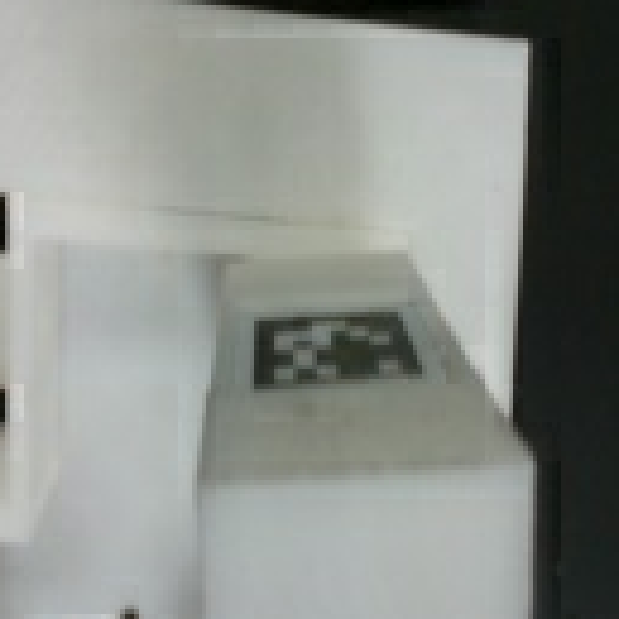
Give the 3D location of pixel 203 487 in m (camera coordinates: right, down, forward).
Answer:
(-0.010, 0.009, 0.069)

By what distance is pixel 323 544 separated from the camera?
0.229ft

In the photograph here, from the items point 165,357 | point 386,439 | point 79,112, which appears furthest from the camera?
point 165,357

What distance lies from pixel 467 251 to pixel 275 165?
1.46 inches

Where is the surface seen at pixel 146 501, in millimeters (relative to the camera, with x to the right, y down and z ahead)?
(-37, 24, 169)

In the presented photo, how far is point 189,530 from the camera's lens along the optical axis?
6.74 inches

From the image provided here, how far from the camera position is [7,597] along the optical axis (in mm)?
168

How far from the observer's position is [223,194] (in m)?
0.137

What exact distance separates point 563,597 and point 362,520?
0.421ft

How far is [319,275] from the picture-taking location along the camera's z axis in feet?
0.421

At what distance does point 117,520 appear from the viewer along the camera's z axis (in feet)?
0.555

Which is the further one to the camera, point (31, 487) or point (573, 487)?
point (573, 487)

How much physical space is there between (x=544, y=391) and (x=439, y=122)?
5.7cm

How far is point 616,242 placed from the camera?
17.6 centimetres

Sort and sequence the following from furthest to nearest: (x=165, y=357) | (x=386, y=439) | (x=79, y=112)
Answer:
1. (x=165, y=357)
2. (x=79, y=112)
3. (x=386, y=439)

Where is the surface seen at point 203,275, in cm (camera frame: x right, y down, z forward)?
(-2.3, -0.4, 16.6)

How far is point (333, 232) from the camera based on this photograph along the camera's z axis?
14.0 cm

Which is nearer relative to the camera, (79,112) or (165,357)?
(79,112)

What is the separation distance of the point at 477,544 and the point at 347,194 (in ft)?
0.239

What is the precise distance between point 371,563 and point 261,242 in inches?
2.86

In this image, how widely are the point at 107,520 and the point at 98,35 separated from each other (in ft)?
0.216

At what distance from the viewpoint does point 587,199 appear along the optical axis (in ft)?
0.571

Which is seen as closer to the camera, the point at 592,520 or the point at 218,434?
the point at 218,434
